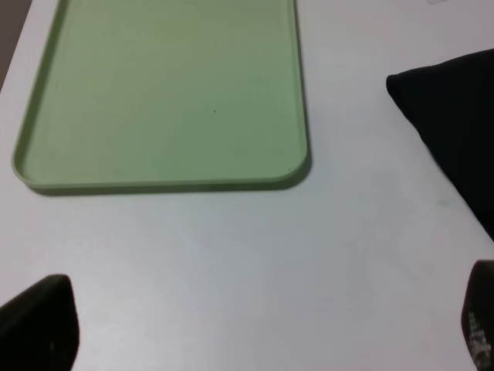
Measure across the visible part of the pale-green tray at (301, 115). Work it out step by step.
True size ≈ 26.8 cm
Edges: (29, 97), (303, 97)
Size in pixels = 303 - 29 = 274 px
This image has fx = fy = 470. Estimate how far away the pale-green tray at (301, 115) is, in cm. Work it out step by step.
Depth = focal length · true size / size in pixels = 470 · 26.8 / 274 = 46.0 cm
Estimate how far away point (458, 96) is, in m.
0.432
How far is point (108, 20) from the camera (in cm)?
52.8
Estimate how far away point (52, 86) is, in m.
0.479
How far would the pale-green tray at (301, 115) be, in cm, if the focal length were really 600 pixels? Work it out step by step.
Depth = focal length · true size / size in pixels = 600 · 26.8 / 274 = 58.7 cm
